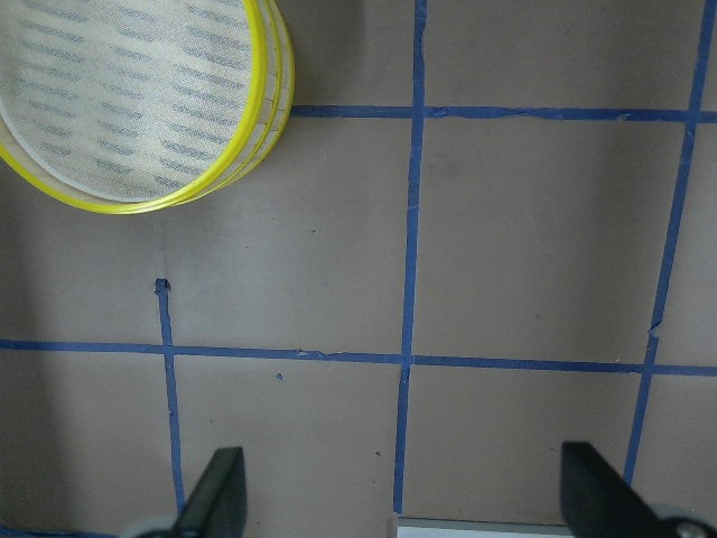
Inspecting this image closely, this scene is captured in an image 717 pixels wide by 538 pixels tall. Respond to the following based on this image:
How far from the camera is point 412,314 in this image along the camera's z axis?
0.509 m

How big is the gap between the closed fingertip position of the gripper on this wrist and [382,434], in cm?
40.2

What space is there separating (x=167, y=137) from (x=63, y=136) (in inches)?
3.12

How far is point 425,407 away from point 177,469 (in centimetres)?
28.2

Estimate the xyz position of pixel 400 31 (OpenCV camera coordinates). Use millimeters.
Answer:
(34, -202, 444)

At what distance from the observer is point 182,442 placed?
565 millimetres

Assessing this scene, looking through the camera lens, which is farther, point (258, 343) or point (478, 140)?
point (258, 343)

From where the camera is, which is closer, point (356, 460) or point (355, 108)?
point (355, 108)

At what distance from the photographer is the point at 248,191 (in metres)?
0.488

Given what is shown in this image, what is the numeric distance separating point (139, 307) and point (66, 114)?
20.4 centimetres

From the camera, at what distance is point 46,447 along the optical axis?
1.900ft

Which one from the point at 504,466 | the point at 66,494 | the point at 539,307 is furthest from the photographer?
the point at 66,494

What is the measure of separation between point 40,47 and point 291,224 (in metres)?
0.238

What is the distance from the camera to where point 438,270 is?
19.51 inches

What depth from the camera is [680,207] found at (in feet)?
1.528

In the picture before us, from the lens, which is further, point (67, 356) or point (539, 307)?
point (67, 356)

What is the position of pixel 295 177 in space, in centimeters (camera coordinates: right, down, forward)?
(-6.1, -8.5, 48.2)

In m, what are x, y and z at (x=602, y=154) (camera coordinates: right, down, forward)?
(0.212, -0.101, 0.459)

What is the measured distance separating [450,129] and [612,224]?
0.171 meters

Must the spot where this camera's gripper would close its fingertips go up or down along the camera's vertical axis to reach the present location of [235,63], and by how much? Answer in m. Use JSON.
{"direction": "up", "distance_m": 0.208}

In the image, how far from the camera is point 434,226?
0.485 meters

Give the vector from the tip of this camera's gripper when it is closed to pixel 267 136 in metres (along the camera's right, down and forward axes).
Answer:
(-0.086, -0.163, 0.254)

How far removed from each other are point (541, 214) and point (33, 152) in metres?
0.424

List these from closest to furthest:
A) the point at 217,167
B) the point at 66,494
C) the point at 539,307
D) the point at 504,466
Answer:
the point at 217,167 < the point at 539,307 < the point at 504,466 < the point at 66,494

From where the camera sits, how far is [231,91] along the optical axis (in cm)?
38.7

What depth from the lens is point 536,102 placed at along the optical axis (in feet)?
1.481

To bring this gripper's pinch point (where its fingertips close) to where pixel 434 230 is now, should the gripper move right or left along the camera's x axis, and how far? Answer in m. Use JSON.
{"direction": "right", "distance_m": 0.057}
